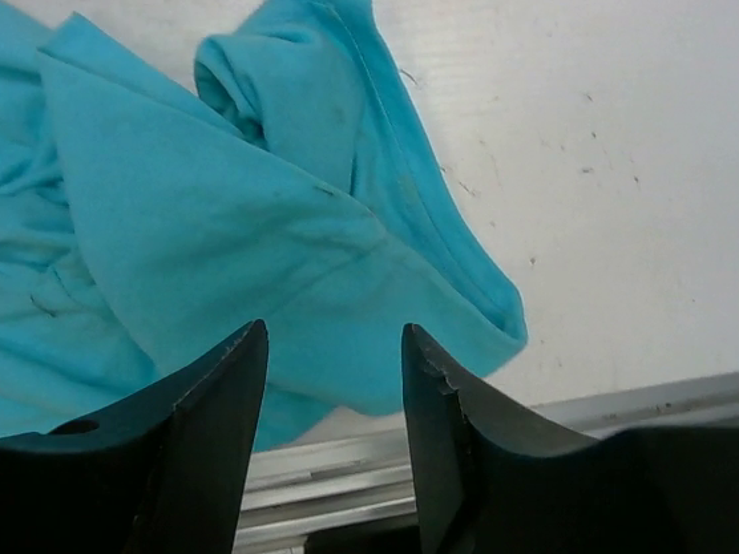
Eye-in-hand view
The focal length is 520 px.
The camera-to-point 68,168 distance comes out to 7.8 inches.
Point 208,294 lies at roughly 8.4 inches from the camera.
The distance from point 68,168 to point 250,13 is 4.3 inches.
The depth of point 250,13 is 9.5 inches.
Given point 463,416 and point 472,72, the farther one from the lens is point 472,72.
